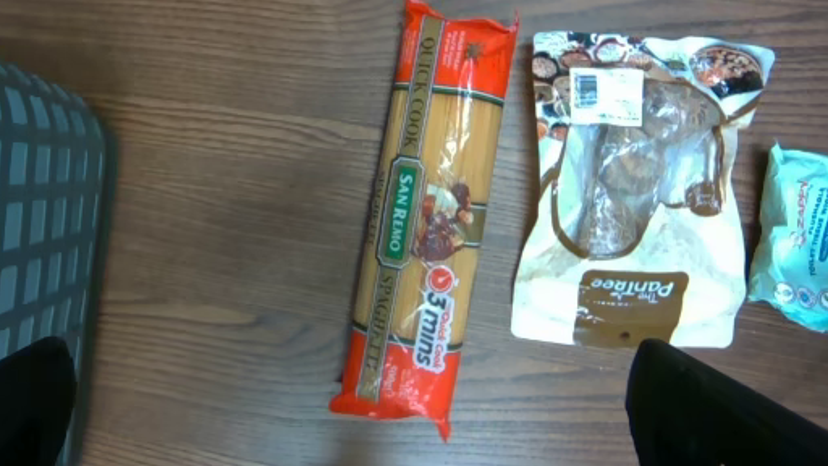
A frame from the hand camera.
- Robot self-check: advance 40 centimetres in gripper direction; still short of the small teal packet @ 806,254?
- No
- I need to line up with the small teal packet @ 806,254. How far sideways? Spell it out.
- Thirty-two centimetres right
